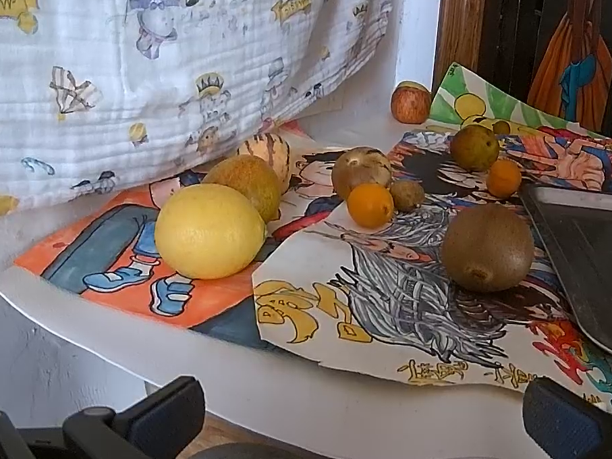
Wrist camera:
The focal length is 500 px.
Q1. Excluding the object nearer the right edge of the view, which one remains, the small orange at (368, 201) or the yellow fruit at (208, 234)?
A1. the yellow fruit

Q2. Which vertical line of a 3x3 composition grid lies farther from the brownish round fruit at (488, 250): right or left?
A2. left

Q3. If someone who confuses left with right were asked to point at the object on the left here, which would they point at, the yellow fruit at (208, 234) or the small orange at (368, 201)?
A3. the small orange

